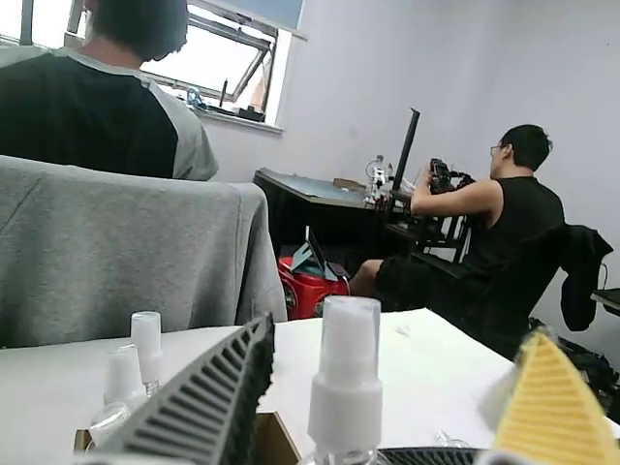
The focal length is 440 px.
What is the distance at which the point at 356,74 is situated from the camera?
124.19 inches

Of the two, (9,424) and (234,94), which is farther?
(234,94)

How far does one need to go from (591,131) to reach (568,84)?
0.357 m

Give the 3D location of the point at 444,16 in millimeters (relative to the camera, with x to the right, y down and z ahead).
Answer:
(1029, -1687, 3421)

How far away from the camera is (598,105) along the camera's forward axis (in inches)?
104.79

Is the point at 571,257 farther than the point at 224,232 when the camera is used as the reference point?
Yes

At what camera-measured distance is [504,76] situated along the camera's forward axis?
3165mm

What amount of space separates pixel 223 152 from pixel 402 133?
4.845 feet

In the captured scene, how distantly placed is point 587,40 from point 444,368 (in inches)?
113.82

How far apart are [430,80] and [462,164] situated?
28.72 inches

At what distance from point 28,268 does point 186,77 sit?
2293 mm

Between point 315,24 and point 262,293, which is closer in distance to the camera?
point 262,293

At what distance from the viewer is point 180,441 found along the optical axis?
79 millimetres

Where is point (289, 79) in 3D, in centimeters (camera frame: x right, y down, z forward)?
(-15.2, -101.5, 289.4)

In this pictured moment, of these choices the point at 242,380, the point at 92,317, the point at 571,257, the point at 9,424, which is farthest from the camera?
the point at 571,257

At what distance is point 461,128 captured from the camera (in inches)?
134.31

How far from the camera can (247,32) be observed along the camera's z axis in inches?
104.70

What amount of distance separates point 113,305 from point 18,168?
208 millimetres

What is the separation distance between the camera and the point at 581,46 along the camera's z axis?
275.2 cm

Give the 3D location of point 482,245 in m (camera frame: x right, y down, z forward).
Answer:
(0.677, 0.049, 1.736)

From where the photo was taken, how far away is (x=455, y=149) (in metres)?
3.451

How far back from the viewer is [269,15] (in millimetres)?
2606

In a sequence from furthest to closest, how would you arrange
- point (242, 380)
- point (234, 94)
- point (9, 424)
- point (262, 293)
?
point (234, 94)
point (262, 293)
point (9, 424)
point (242, 380)
